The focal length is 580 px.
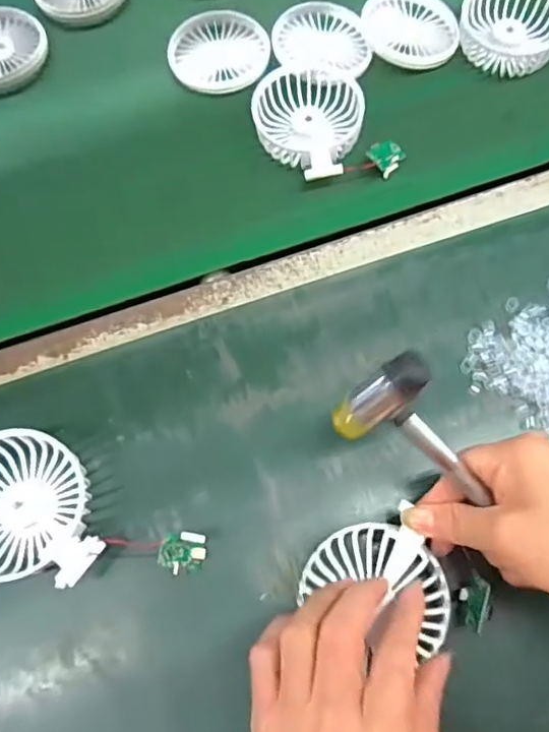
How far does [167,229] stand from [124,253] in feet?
0.125

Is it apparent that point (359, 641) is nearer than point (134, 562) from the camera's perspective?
Yes

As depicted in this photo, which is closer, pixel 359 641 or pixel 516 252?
pixel 359 641

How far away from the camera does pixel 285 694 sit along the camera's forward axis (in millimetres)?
277

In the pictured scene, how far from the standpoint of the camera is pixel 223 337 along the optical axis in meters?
0.420

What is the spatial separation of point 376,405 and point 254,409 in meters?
0.112

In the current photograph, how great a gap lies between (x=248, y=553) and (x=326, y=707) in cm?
12.0

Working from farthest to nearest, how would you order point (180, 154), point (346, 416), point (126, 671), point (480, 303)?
1. point (180, 154)
2. point (480, 303)
3. point (126, 671)
4. point (346, 416)

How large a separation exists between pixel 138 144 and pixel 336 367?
0.809 feet

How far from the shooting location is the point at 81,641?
14.28 inches

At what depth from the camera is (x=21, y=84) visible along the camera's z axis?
1.714ft

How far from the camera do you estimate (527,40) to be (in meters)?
0.490

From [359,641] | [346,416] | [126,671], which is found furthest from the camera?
[126,671]

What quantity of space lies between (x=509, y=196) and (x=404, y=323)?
14.3 cm

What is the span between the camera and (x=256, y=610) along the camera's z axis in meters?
0.362

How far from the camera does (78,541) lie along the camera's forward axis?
35.3cm

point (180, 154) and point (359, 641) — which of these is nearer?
point (359, 641)

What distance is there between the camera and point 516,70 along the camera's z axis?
0.484 m

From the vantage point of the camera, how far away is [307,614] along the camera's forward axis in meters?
0.289

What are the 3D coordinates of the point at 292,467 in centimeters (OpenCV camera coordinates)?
(1.3, 6.8, 39.0)

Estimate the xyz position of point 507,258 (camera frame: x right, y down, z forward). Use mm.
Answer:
(176, -81, 424)

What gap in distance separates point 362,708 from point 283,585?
0.112 meters

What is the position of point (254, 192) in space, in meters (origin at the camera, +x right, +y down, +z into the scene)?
(-0.015, -0.141, 0.470)
